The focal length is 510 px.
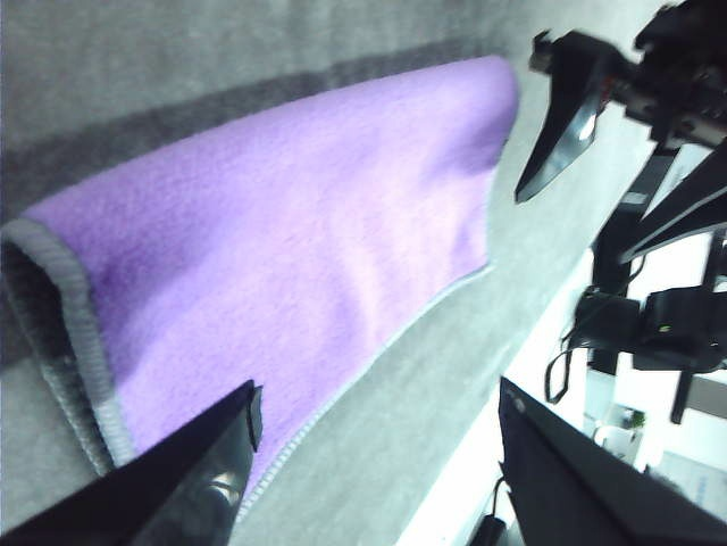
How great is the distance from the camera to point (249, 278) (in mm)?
162

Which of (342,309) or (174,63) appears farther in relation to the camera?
(342,309)

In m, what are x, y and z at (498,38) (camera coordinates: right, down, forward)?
(0.068, -0.132, 0.293)

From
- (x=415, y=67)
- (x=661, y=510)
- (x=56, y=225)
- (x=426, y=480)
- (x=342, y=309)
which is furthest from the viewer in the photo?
(x=426, y=480)

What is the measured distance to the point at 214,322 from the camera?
153mm

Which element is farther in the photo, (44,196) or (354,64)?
(354,64)

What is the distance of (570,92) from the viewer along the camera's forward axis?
0.254 m

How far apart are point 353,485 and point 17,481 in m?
0.168

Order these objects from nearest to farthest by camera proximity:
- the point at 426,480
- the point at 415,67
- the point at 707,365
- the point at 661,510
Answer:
the point at 661,510, the point at 415,67, the point at 426,480, the point at 707,365

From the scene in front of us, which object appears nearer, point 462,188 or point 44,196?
point 44,196

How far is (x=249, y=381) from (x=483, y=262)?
8.68 inches

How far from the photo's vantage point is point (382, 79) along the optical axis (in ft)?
0.667

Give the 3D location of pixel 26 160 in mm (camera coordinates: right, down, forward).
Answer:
(-79, -25, 117)

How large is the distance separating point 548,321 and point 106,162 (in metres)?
0.455

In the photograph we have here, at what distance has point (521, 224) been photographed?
0.390 m

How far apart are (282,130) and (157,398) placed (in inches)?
3.26

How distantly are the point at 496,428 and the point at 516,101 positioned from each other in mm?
281

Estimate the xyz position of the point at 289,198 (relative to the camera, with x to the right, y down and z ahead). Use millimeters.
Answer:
(-28, -24, 164)

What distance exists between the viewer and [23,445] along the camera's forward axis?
0.128 meters

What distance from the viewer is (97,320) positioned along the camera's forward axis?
110 mm

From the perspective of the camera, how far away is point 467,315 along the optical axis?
344mm

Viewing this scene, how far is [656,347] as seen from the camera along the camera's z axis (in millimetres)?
540

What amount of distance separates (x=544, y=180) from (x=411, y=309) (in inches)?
3.74
